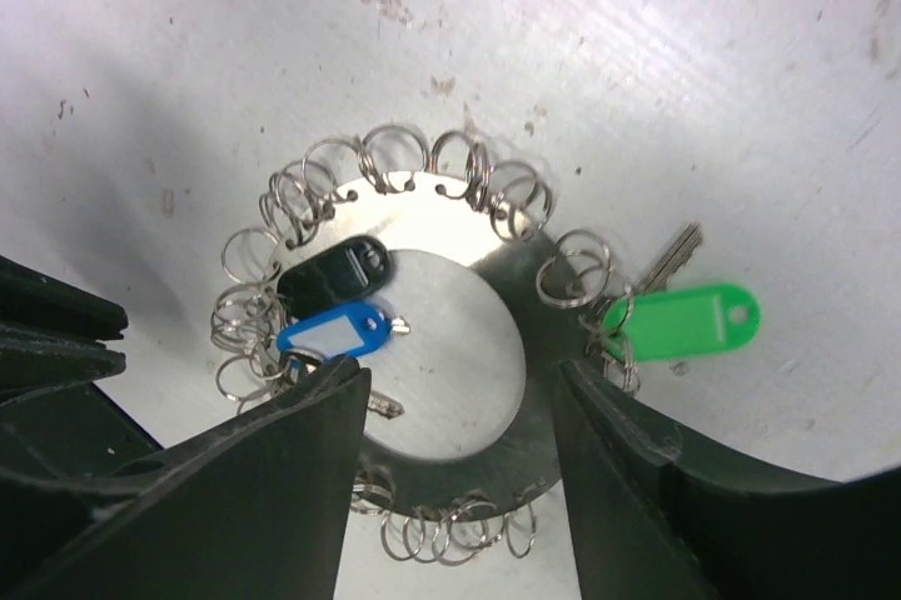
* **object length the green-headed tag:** 1.6 inches
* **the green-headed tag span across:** 0.8 inches
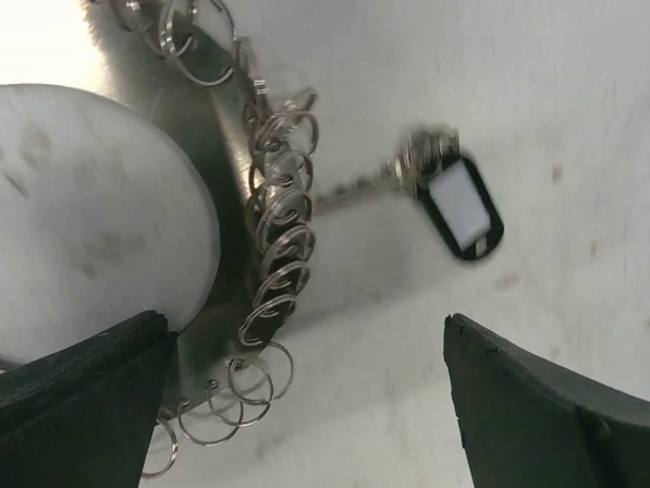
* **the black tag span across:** 0.9 inches
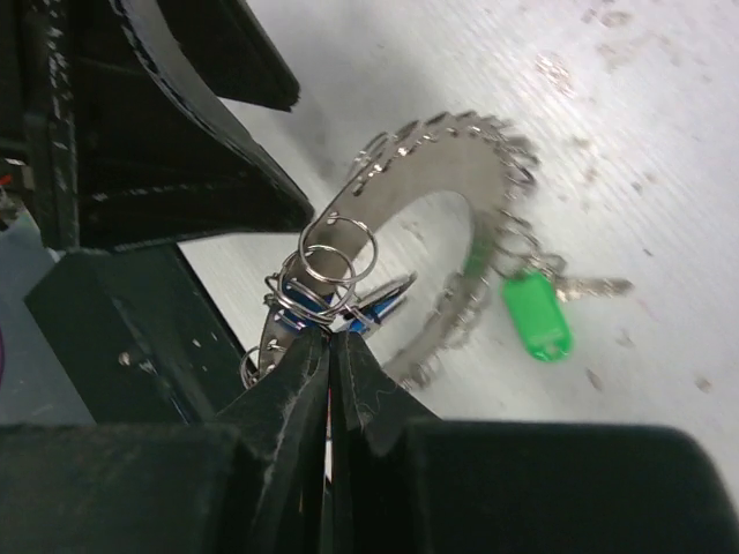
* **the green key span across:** 0.8 inches
